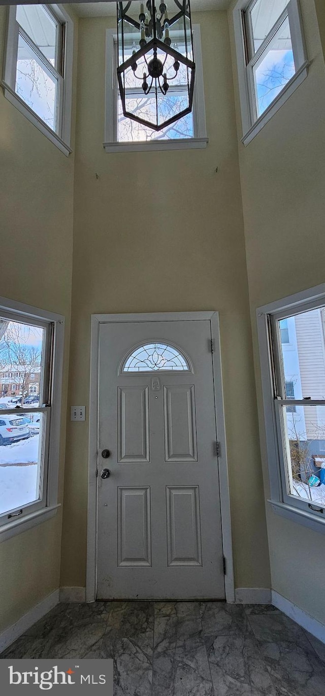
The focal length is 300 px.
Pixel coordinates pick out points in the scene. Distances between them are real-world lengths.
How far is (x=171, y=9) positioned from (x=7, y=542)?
4245mm

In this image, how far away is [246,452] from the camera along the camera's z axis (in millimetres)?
2203

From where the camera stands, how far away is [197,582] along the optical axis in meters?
2.07

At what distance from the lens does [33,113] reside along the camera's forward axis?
2.23m

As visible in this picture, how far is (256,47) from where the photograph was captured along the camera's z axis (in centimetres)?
256

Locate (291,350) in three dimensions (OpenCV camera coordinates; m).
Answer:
(0.89, 0.02, 2.08)

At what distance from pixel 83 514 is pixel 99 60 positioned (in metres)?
3.89

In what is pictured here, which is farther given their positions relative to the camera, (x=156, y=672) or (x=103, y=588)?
(x=103, y=588)

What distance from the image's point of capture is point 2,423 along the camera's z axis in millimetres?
1884

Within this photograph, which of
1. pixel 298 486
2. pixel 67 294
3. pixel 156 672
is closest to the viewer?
pixel 156 672

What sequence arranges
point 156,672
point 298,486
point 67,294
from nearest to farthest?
point 156,672
point 298,486
point 67,294

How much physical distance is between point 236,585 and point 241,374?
1433 millimetres

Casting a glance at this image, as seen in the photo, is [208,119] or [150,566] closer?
[150,566]

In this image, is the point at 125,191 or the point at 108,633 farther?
the point at 125,191

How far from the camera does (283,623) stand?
187cm

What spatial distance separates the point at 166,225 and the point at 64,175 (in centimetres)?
94

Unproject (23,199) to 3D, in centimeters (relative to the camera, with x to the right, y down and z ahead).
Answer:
(-96, -103, 209)

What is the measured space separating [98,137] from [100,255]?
1116 mm

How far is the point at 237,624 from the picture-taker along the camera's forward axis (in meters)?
1.86

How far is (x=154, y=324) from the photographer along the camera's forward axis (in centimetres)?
235

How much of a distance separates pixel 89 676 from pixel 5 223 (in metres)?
2.55

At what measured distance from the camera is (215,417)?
2230 mm

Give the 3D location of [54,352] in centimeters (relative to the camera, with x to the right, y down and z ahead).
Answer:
(-81, 3, 226)
